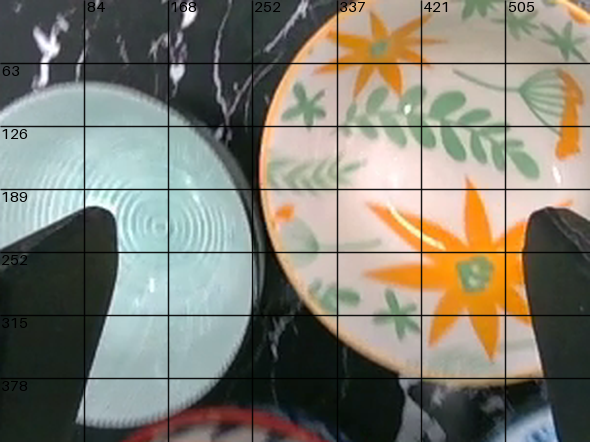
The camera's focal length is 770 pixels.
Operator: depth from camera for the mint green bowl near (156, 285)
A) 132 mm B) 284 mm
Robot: B)
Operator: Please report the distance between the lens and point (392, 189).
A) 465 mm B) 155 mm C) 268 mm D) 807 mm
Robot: C)
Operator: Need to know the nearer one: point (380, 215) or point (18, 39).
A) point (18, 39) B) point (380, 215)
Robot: B)
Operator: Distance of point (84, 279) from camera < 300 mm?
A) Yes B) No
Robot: A)
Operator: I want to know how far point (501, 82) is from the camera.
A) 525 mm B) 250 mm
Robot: B)
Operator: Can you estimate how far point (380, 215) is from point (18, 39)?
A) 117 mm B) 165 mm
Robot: B)
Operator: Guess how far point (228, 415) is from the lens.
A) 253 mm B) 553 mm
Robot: A)
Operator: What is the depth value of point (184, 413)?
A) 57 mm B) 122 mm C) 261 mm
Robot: C)
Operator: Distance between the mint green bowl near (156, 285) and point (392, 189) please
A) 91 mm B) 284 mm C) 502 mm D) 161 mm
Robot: A)
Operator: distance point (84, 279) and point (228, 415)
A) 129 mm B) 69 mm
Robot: A)
